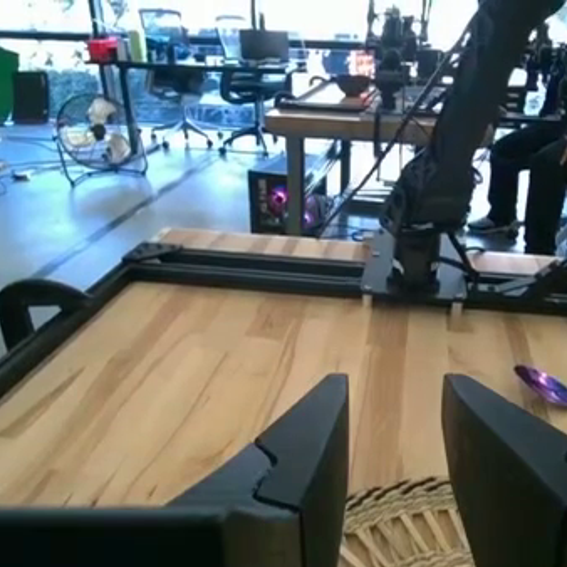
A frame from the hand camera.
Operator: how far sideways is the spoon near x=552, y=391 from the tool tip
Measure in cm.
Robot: right 17.7
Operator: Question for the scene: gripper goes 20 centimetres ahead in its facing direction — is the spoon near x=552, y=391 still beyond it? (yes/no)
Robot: yes
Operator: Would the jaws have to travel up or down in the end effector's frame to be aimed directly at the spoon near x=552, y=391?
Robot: down
